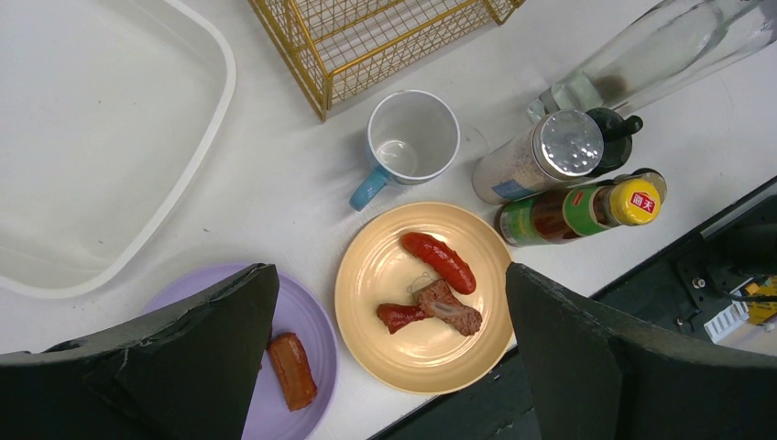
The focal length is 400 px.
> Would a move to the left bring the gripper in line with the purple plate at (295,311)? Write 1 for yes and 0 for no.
1
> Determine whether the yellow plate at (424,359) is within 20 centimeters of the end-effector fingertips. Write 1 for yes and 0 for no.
0
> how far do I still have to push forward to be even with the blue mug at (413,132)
25.6 centimeters in the pointing direction.
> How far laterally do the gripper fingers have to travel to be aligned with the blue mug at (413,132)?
It comes to 2.1 centimeters to the right.
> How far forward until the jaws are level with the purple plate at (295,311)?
The purple plate at (295,311) is 11.0 centimeters ahead.
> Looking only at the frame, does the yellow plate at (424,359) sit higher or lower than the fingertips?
In the frame, the yellow plate at (424,359) appears lower than the fingertips.
